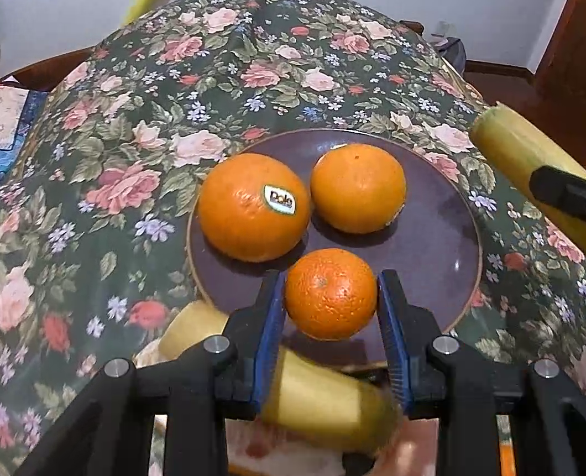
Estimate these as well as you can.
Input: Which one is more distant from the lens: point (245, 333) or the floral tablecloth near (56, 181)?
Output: The floral tablecloth near (56, 181).
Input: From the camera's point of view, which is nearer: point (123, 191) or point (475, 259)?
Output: Point (475, 259).
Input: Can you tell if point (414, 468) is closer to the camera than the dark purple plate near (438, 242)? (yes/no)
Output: Yes.
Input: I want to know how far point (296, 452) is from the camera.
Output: 13.8 centimeters.
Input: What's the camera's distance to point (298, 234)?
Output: 19.4 centimeters.
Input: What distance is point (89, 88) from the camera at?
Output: 37.9 centimeters.
